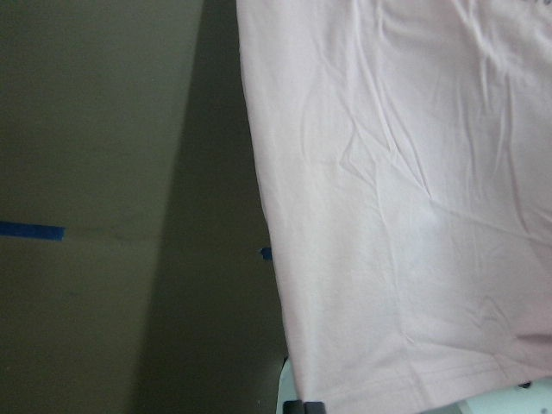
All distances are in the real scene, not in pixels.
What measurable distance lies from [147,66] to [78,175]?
94 mm

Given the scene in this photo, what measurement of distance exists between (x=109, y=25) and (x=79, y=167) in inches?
4.17

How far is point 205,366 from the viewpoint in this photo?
31.5 centimetres

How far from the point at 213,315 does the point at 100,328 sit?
84mm

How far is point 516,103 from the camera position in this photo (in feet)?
1.14

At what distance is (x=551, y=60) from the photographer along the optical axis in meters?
0.35

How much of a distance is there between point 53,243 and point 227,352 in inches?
6.04

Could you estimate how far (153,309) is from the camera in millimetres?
306

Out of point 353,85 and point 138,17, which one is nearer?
point 138,17

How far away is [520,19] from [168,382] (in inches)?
16.92

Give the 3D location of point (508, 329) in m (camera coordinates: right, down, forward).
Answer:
(0.188, 0.097, 0.323)

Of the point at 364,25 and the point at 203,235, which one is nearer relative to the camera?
the point at 203,235

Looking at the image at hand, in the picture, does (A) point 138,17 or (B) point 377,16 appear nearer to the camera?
(A) point 138,17

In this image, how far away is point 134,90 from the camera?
0.30 m

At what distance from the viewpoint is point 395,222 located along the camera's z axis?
0.32 metres

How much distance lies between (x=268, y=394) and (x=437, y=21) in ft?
1.14

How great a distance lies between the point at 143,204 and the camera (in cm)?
30.1

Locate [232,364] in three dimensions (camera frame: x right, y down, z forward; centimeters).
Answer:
(-3.5, 12.3, 31.9)

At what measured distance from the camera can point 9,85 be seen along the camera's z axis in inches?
11.09

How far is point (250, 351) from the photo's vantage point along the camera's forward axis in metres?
0.32

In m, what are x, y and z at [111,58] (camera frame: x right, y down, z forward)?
(-0.120, -0.111, 0.293)
